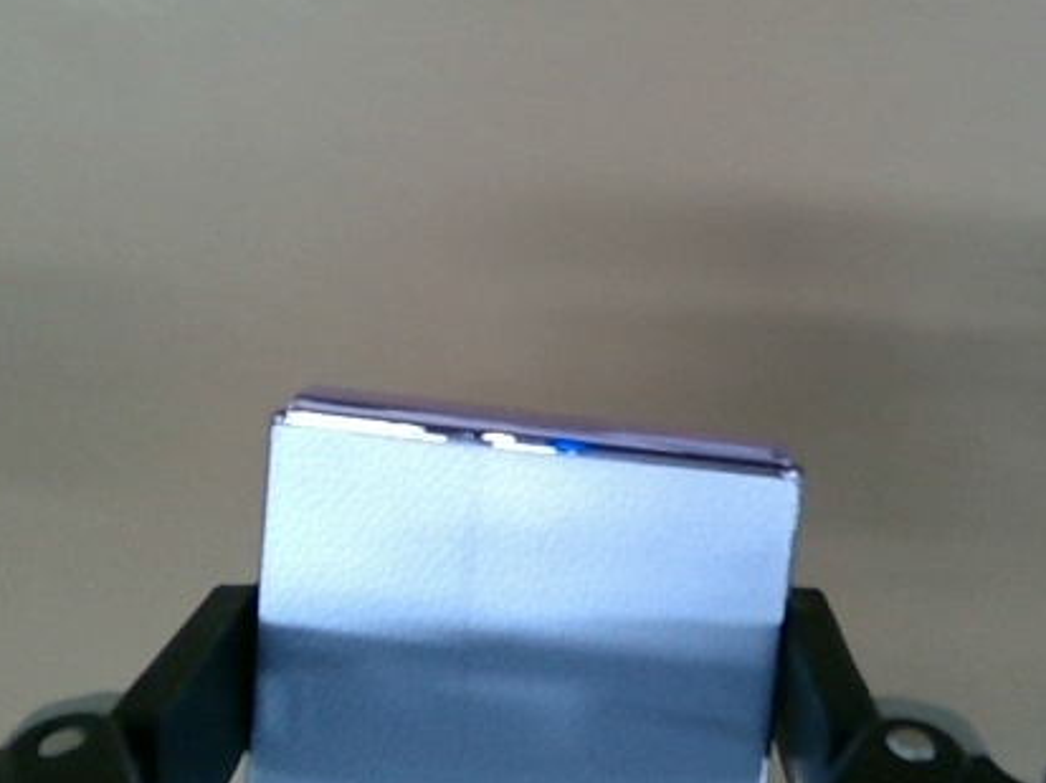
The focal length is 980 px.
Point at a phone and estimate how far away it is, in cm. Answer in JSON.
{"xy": [520, 611], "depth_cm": 13.5}
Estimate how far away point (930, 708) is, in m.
0.473
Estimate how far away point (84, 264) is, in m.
0.408
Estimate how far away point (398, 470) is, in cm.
13.4
